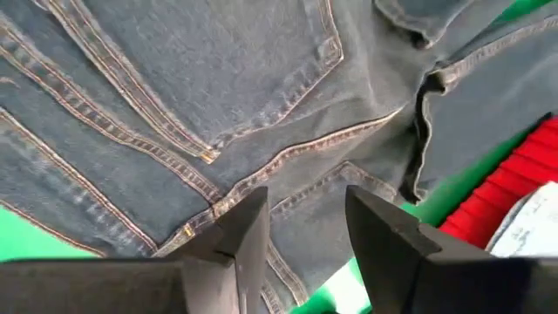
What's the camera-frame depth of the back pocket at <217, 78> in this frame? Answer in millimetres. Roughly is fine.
Approx. 187mm

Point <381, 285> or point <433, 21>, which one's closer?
Point <381, 285>

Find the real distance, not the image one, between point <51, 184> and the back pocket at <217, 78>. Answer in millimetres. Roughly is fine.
Approx. 122mm

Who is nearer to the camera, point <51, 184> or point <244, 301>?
Point <244, 301>

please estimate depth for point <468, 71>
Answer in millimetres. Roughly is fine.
Approx. 281mm

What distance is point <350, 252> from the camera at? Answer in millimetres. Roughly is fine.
Approx. 291mm

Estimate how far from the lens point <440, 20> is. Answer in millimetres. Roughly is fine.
Approx. 224mm

